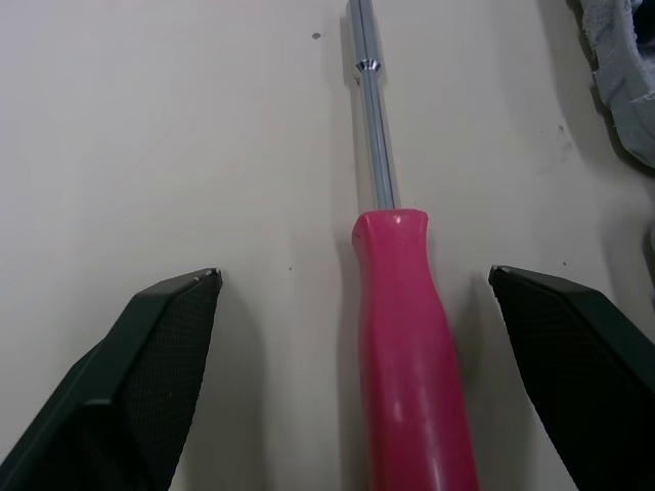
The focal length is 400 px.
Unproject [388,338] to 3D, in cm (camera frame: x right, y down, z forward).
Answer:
(1.2, 1.9, 8.1)

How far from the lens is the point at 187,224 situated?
0.106m

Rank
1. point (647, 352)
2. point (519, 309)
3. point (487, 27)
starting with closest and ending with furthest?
point (647, 352) < point (519, 309) < point (487, 27)

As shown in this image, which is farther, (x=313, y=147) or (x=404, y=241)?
(x=313, y=147)

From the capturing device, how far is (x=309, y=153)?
11.4cm

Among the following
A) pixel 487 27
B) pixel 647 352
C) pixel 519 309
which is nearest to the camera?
pixel 647 352

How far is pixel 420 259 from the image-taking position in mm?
90

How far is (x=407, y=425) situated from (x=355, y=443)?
2.0cm

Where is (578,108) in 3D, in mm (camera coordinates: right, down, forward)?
(80, -43, 126)

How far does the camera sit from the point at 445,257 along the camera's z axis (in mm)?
104

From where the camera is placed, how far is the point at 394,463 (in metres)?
0.073

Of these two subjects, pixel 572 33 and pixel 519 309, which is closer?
pixel 519 309

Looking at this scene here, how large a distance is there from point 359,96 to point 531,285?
7.4 cm

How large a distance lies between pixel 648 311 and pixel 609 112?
0.065m

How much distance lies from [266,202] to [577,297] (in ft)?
0.247

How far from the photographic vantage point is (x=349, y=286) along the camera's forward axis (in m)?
0.102

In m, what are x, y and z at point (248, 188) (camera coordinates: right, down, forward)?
(-0.022, -0.015, 0.110)

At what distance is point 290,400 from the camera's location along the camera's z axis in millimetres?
91

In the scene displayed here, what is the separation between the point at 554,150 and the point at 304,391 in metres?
0.100

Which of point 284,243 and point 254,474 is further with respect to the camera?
point 284,243

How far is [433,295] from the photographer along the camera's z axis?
3.44 inches

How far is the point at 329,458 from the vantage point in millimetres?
88

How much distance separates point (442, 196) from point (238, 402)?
0.074 metres
